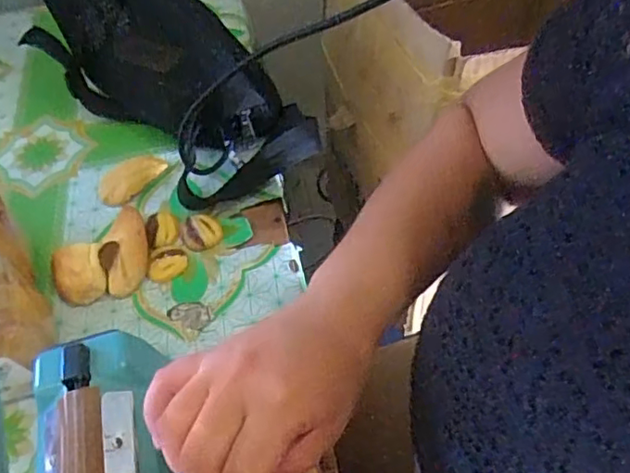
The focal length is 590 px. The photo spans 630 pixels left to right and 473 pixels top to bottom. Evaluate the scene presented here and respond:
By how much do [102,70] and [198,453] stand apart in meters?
0.484

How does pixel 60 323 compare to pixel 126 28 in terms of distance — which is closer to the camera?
pixel 60 323

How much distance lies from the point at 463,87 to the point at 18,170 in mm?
431

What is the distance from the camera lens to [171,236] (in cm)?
50.8

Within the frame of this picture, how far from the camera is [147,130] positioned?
23.20 inches

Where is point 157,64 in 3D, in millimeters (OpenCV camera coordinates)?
(-162, -177, 606)

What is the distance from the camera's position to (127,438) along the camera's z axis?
339mm

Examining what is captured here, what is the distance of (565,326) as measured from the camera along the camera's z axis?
0.212 metres

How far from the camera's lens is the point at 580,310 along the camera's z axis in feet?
0.694

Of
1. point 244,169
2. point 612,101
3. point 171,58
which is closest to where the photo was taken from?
point 612,101

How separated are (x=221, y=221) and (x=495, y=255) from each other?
305 mm

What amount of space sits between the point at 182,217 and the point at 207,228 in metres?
0.027

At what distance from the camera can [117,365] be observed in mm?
362

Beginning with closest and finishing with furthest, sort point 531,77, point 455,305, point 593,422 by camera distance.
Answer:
1. point 593,422
2. point 455,305
3. point 531,77

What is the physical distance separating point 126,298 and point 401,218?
0.815ft

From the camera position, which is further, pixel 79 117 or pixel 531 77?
pixel 79 117

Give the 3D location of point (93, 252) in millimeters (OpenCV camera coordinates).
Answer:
(-184, 13, 487)

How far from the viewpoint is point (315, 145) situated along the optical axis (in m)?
0.549

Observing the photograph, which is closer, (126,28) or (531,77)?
(531,77)

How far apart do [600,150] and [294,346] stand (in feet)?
0.501

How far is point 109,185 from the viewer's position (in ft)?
1.790

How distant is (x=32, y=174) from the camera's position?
1.880 ft

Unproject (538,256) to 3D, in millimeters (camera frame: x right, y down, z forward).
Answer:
(90, 8, 236)
